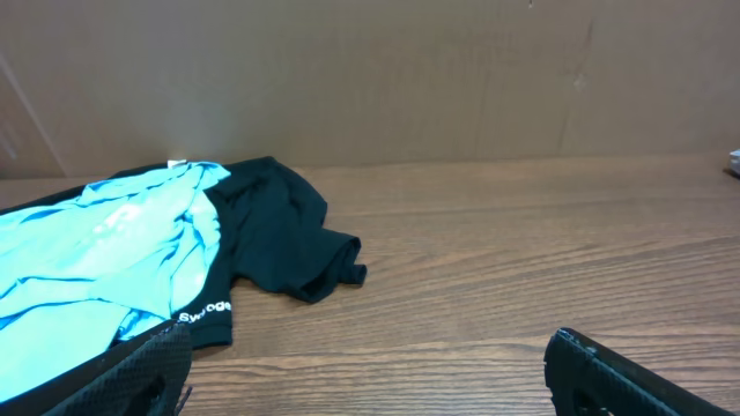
Which is farther out, pixel (572, 106) or pixel (463, 202)? Answer: pixel (572, 106)
what's the gap in depth from pixel (380, 220) to pixel (678, 179)
Use m. Digits only. Answer: 0.090
What's the z-distance of pixel (76, 321) from the camera? Use m. Digits only. Answer: 0.277
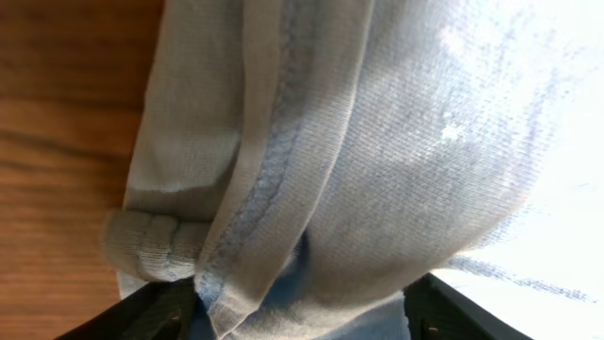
Which is farther out, pixel (561, 116) or pixel (485, 302)? Answer: pixel (485, 302)
What's the z-distance of pixel (554, 195) from the camera? Use m. Digits only. Answer: 0.085
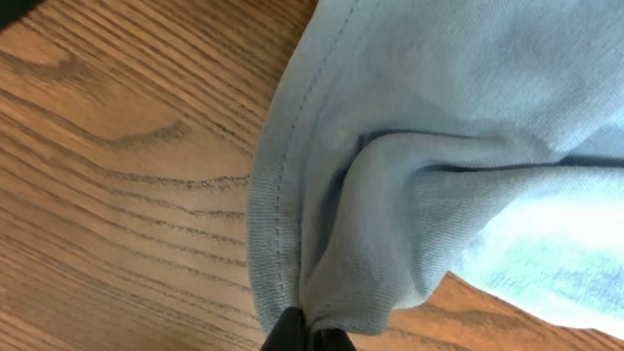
What's the z-distance of pixel (7, 265) from the camera? Use m. Digits only. Answer: 0.155
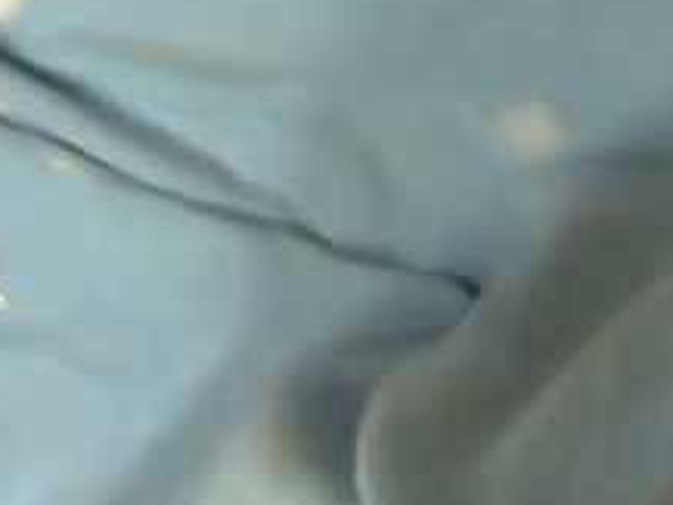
What's the z-distance of pixel (631, 122) from the camera? Use m. Digits only. Answer: 0.218
